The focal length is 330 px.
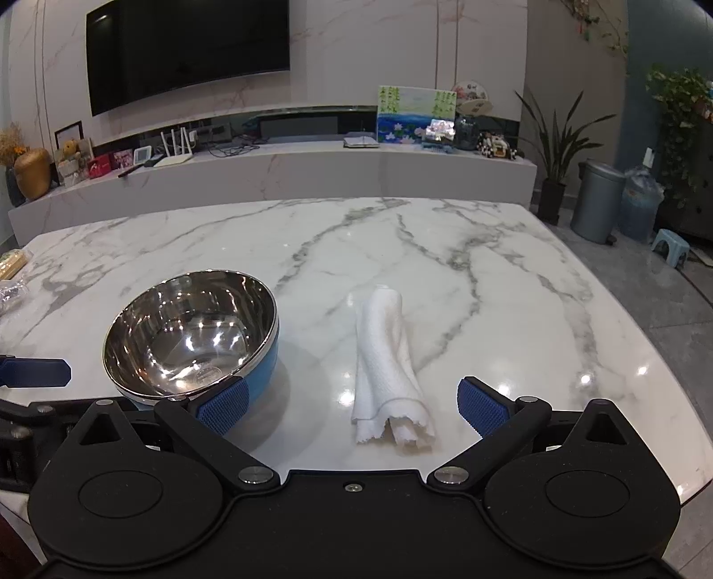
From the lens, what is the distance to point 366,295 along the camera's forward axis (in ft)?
1.14

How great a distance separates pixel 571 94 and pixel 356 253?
1.84 meters

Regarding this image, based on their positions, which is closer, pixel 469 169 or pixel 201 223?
pixel 201 223

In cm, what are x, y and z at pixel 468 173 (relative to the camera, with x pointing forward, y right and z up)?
(140.0, 52.2, 58.6)

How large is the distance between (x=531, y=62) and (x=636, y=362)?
176.1 centimetres

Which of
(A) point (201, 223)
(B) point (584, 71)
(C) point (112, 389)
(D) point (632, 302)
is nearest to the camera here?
(C) point (112, 389)

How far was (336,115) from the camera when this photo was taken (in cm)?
152.5

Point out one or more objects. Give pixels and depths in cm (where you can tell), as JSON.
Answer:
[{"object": "low marble ledge", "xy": [312, 174], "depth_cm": 141.2}, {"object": "rolled white cloth", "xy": [391, 370], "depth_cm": 22.8}, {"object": "packet", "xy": [11, 263]}]

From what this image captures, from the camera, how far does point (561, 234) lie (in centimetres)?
146.6

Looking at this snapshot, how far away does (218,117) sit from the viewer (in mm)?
1447

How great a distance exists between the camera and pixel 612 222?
1325mm

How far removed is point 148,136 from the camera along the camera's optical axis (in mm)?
1455

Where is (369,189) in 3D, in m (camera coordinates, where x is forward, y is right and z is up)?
(1.456, 0.065, 0.502)

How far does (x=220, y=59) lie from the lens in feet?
3.88

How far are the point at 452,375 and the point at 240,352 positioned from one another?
0.17 metres

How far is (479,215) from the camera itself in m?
0.53

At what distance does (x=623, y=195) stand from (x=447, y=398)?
1.97m

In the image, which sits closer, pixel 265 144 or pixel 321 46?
pixel 321 46
